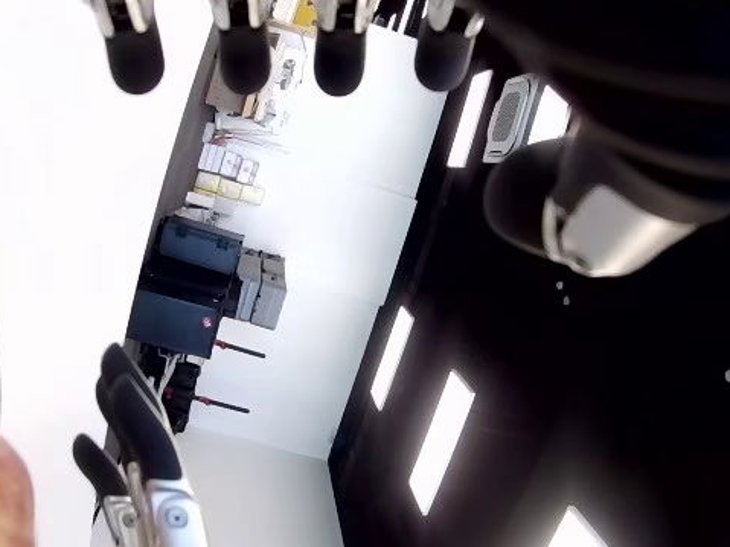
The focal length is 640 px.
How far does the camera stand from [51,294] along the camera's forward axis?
364mm

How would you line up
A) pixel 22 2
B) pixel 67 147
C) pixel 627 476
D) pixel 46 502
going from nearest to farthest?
pixel 22 2
pixel 67 147
pixel 46 502
pixel 627 476

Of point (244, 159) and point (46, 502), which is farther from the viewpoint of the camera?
point (244, 159)

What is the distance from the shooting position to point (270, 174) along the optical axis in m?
4.56

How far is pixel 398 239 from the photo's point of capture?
502.1 centimetres

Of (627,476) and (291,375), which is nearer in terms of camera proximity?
(627,476)

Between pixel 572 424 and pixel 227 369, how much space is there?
2762mm

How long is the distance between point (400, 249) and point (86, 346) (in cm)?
458.8

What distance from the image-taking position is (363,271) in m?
5.03

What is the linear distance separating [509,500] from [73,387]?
334.6 cm

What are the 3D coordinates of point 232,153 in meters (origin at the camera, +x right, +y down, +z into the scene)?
(-0.937, -0.855, 4.422)

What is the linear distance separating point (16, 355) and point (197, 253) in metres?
3.81

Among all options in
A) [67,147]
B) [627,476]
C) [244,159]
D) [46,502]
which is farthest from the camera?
[244,159]

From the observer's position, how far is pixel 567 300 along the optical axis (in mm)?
3556

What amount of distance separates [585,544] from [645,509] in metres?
0.38

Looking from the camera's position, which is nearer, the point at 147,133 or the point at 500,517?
the point at 147,133

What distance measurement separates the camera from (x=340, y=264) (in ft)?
16.25

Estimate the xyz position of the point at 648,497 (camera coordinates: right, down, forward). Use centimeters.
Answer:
(138.4, 108.4, 269.2)

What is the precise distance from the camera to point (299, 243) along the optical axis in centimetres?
479.8

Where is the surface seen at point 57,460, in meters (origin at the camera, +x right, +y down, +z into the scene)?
(-0.266, 0.164, 0.484)

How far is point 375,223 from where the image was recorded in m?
4.92

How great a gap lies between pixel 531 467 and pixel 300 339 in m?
2.26

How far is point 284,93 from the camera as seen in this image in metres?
4.39
